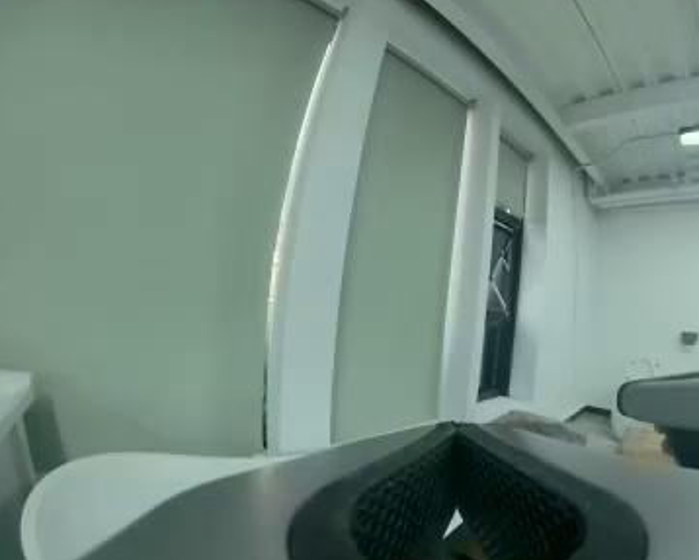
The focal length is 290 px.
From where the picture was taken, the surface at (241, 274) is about one hundred twenty-four centimetres away.
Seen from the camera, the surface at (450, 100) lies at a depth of one hundred eighty centimetres.
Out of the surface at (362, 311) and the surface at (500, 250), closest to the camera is the surface at (362, 311).
